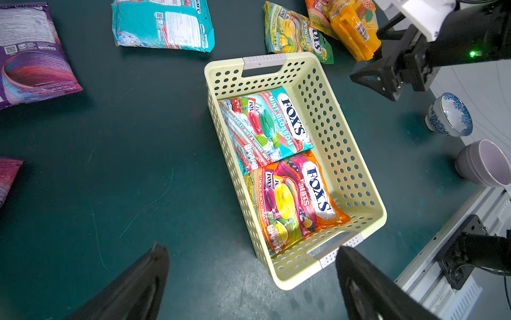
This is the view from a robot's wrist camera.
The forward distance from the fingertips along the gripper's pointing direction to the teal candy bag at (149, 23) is thirty-one centimetres.
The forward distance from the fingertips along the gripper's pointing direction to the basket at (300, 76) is thirty-two centimetres.
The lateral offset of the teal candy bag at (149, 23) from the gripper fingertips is eighteen centimetres to the left.
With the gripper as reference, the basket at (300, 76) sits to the right.
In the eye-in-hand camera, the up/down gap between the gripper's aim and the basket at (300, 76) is six centimetres up.
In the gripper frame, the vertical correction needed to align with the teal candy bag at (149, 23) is fourteen centimetres up.
